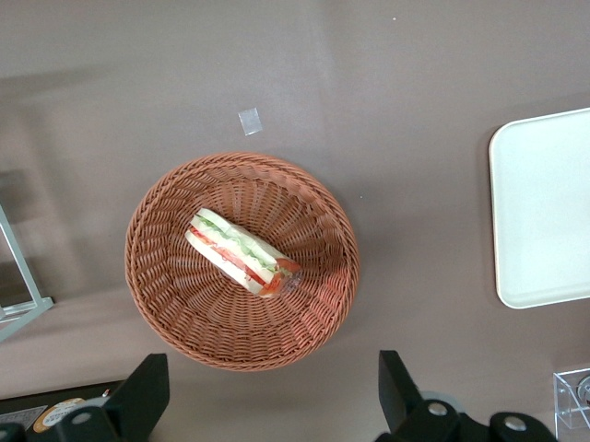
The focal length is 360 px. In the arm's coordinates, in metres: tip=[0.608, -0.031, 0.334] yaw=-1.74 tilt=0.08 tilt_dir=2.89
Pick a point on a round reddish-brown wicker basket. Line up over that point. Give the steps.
Round reddish-brown wicker basket: pixel (184, 313)
Spot straight below the gripper: (288, 205)
Gap right in the image ≈ -0.150 m
Gap up in the image ≈ -0.150 m
Image right, in the arm's axes = (cos(yaw), sin(yaw)) = (cos(-1.74), sin(-1.74)) = (-0.168, -0.986)
Image up, in the arm's axes = (-sin(yaw), cos(yaw)) = (0.986, -0.168)
Move = gap right × image right + gap up × image up = -0.150 × (-0.168, -0.986) + (-0.150) × (0.986, -0.168) = (-0.123, 0.173) m
Goal = tip + move = (0.608, -0.031) + (-0.123, 0.173) = (0.485, 0.142) m
Distance to move = √((-0.123)² + 0.173²) = 0.212 m
Lined up before moving (within 0.02 m)? 0.212 ≥ 0.02, so no
